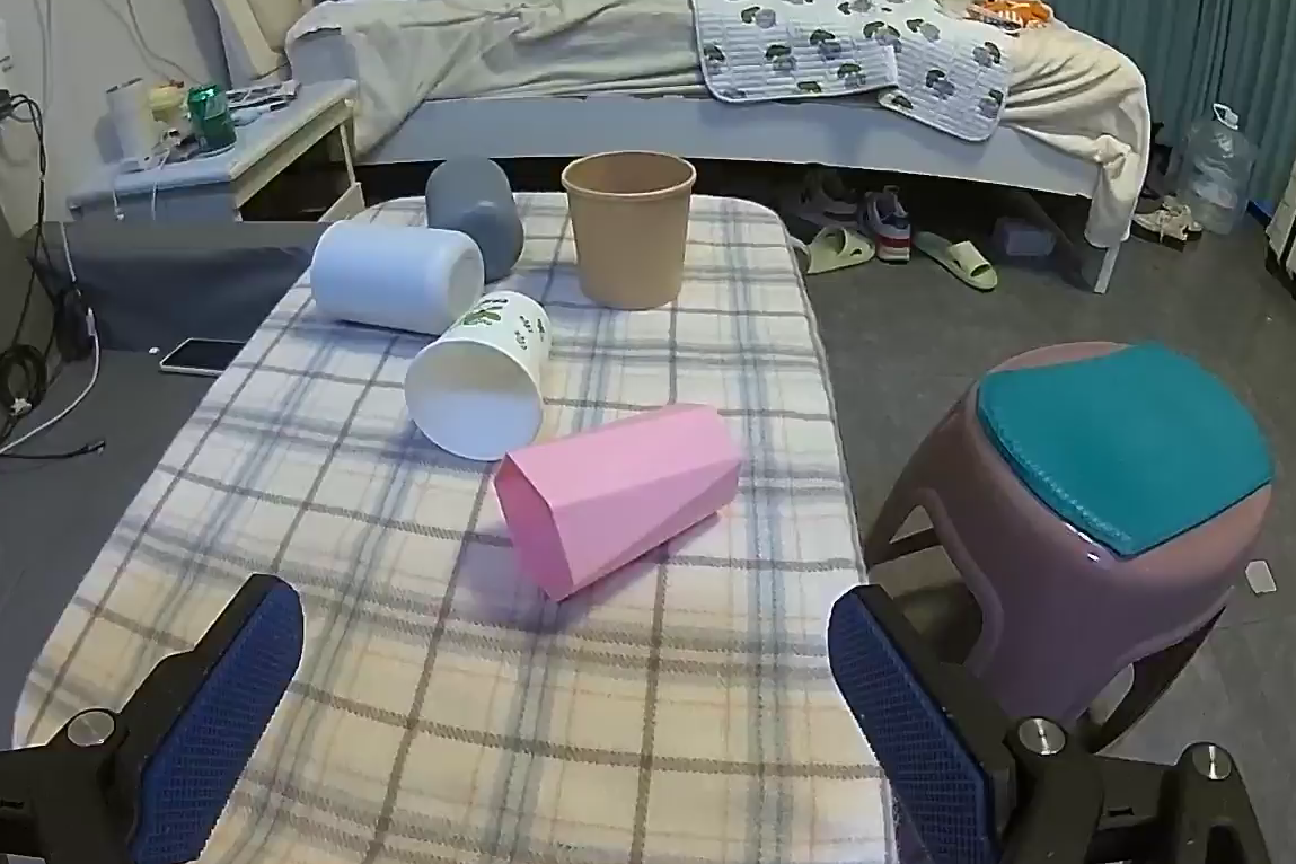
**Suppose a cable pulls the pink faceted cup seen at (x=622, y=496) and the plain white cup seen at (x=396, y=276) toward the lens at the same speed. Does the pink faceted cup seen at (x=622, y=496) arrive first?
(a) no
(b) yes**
(b)

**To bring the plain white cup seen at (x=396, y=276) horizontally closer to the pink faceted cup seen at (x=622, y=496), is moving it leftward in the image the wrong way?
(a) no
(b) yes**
(b)

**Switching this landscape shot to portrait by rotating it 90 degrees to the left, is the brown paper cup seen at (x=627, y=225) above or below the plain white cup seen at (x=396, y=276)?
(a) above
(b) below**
(a)

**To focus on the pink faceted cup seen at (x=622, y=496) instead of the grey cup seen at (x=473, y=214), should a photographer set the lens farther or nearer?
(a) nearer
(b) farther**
(a)

